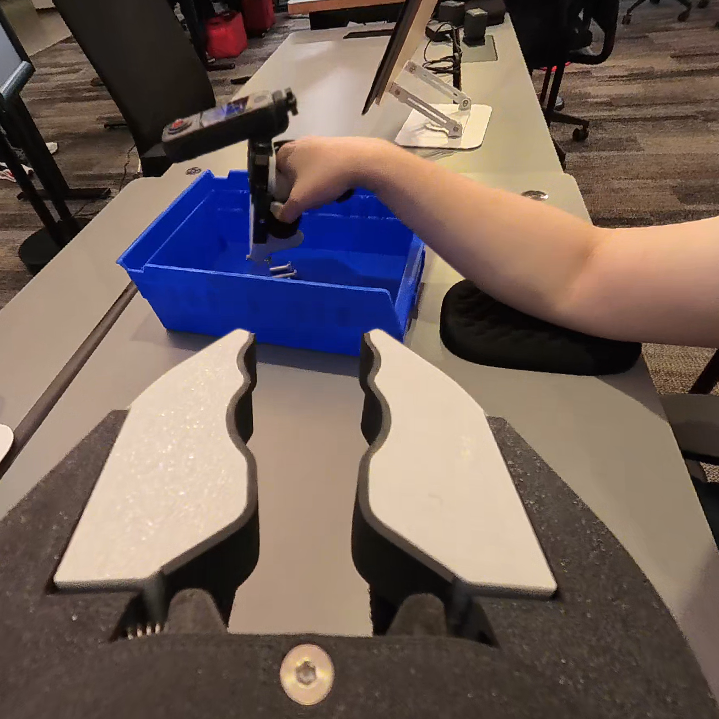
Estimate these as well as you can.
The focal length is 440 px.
Camera-to-spot at column 515, row 563 range?
(1) 3.3 cm
(2) 1.6 cm
(3) 6.8 cm
(4) 0.8 cm

(3) 6.8 cm

Camera-to-spot at column 362, row 226 range?
(1) 116.3 cm
(2) 166.4 cm
(3) 56.8 cm
(4) 81.2 cm

(3) 56.8 cm

Camera-to-spot at column 474, row 499 range?
(1) 4.5 cm
(2) 7.8 cm

(2) 7.8 cm

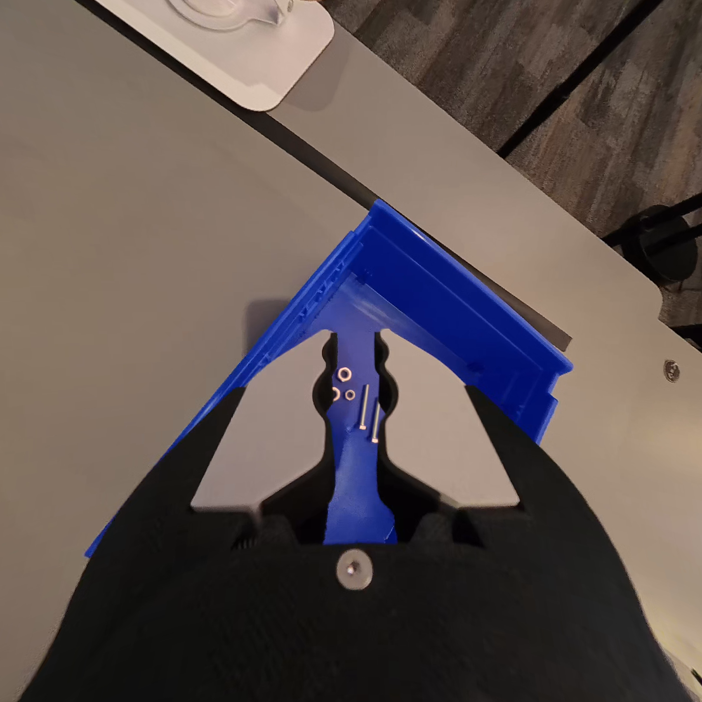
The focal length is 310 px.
Camera-to-spot at column 169, row 478 range?
(1) 14.2 cm
(2) 3.5 cm
(3) 7.0 cm

(3) 7.0 cm

Camera-to-spot at column 593, row 480 range?
(1) 37.3 cm
(2) 75.9 cm

(1) 37.3 cm

Camera-to-spot at column 141, row 164 range?
(1) 29.4 cm
(2) 48.2 cm
(3) 17.9 cm
(4) 79.2 cm

(1) 29.4 cm

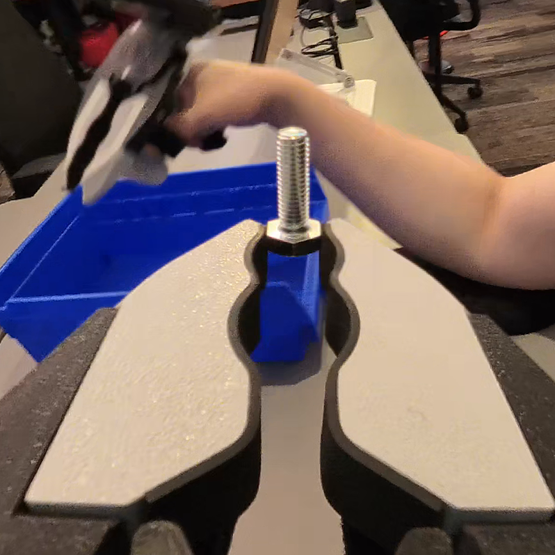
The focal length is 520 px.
Camera-to-spot at column 10, row 194 range?
(1) 1053.7 cm
(2) 271.0 cm
(3) 534.4 cm
(4) 137.5 cm

(2) 271.0 cm

Camera-to-spot at column 383, row 501 range?
(1) 1.5 cm
(2) 0.7 cm
(3) 3.2 cm
(4) 6.9 cm

(4) 6.9 cm

Camera-to-spot at column 300, row 284 range?
(1) 25.8 cm
(2) 54.7 cm

(2) 54.7 cm

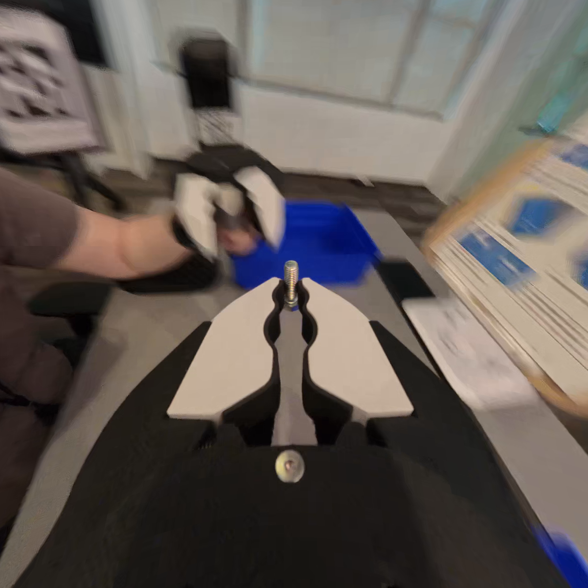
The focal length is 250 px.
Camera-to-spot at column 308, row 548 range?
(1) 4.0 cm
(2) 1.9 cm

(1) 4.0 cm

Camera-to-spot at column 183, row 470 range?
(1) 8.6 cm
(2) 15.0 cm
(3) 4.9 cm

(3) 4.9 cm

Camera-to-spot at column 477, row 228 range?
(1) 16.8 cm
(2) 40.6 cm
(3) 26.1 cm

(2) 40.6 cm

